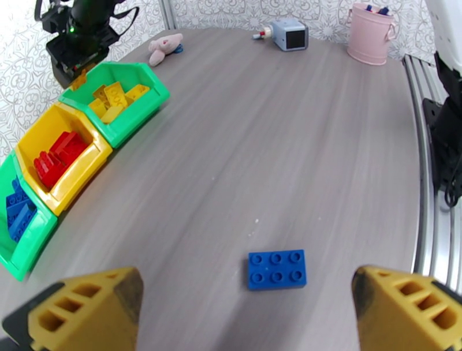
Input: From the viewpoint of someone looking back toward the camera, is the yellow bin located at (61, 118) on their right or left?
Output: right
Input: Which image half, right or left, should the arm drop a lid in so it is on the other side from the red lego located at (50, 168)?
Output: right
